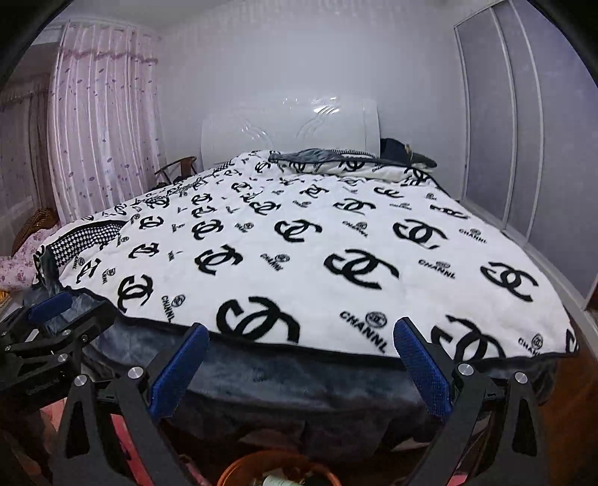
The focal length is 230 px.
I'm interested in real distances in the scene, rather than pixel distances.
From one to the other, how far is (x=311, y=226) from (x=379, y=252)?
17.9 centimetres

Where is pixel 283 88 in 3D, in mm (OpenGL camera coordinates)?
(-175, 1678, -1780)

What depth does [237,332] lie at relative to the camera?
272mm

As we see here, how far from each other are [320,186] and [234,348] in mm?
661

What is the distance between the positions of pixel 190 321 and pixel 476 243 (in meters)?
0.528

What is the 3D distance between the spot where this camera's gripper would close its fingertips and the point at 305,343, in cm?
12.7

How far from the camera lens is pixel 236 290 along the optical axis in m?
0.339

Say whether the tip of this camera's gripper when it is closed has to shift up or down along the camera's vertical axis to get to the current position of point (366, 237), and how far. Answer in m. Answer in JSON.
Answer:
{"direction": "up", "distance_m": 0.081}

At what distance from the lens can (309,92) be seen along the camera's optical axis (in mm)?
1785

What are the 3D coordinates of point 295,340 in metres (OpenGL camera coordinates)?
(-0.007, -0.091, -0.247)

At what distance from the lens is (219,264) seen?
40.8cm

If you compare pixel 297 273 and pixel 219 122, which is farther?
pixel 219 122

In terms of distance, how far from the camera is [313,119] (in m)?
1.849

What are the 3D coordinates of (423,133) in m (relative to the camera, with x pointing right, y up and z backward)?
(1.255, 1.296, -1.846)

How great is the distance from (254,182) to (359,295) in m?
0.915

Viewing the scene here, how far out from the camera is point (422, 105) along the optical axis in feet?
5.547

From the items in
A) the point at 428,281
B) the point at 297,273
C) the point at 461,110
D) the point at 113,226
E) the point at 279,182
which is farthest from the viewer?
the point at 461,110

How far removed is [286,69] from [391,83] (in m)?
1.037

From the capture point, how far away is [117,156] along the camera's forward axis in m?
1.433

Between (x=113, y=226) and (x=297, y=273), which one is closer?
(x=297, y=273)

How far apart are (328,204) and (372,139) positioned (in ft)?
5.421

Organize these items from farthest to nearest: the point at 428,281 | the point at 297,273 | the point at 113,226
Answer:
the point at 113,226 → the point at 297,273 → the point at 428,281

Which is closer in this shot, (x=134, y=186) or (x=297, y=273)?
(x=297, y=273)

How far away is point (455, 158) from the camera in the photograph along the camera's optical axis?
1.928 m

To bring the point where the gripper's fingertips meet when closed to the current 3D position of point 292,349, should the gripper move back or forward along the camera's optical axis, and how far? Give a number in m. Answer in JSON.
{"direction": "forward", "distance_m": 0.108}

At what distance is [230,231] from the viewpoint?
546 mm

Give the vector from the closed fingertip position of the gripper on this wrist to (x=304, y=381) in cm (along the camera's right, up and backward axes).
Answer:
(0.2, -9.2, -8.9)
